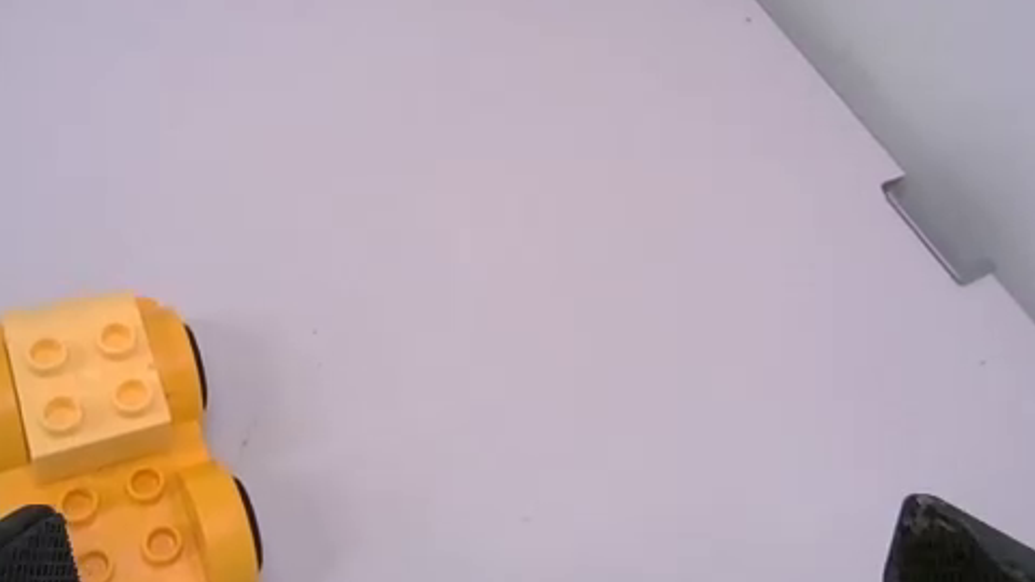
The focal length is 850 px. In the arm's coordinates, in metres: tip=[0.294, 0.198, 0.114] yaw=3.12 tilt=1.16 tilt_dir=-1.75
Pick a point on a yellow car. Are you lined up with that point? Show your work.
Yellow car: pixel (106, 486)
Where the gripper would land, going straight down: below the picture
Error right in the picture ≈ -0.051 m
Error up in the picture ≈ 0.050 m
Picture right, in the arm's axes = (cos(yaw), sin(yaw)) = (cos(3.12), sin(3.12)) = (-1.000, 0.022)
Picture up, in the arm's axes = (-sin(yaw), cos(yaw)) = (-0.022, -1.000)
Move = error right * picture right + error up * picture up = -0.051 * (-1.000, 0.022) + 0.050 * (-0.022, -1.000) = (0.050, -0.051) m
Goal = tip + move = (0.294, 0.198) + (0.050, -0.051) = (0.344, 0.147) m
Length of the move = sqrt(0.050^2 + (-0.051)^2) = 0.071 m
Lined up (within 0.02 m)? 0.071 >= 0.02, so no
